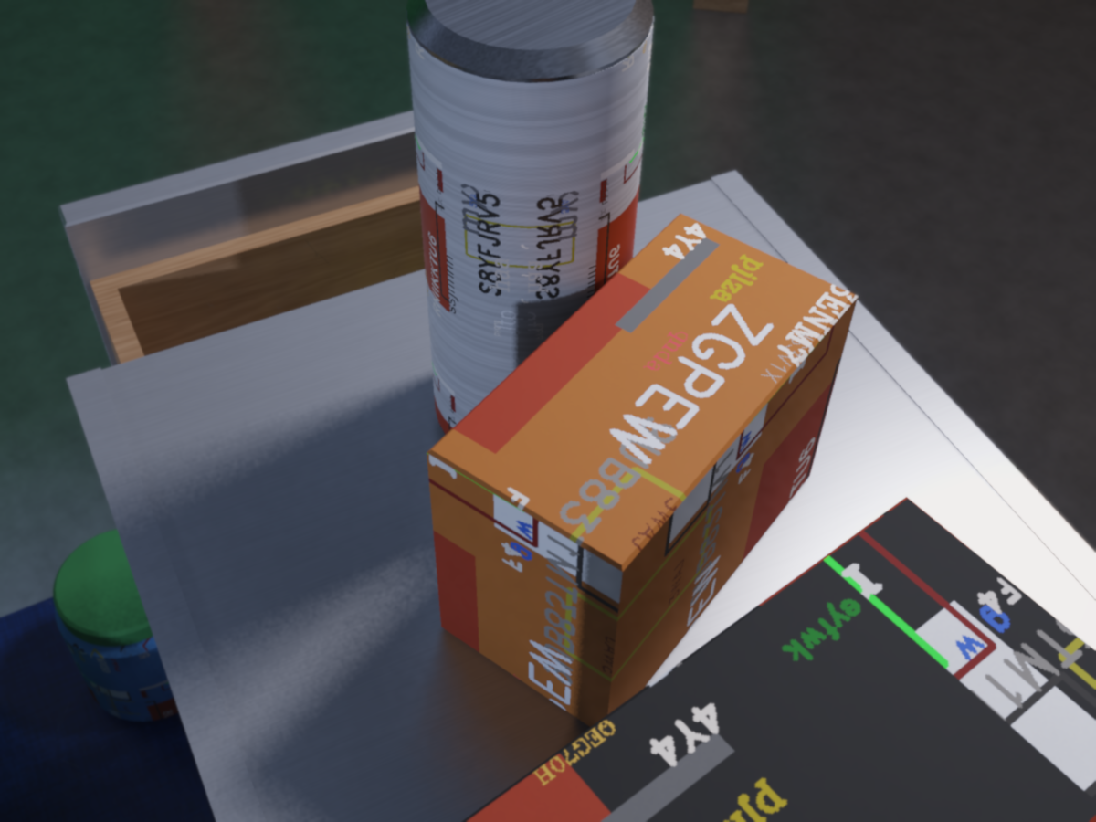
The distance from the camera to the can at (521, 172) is 277 mm.
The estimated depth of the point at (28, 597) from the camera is 1965 mm.
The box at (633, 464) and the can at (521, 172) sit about 67 mm from each other.
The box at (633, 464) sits 271 mm from the camera.
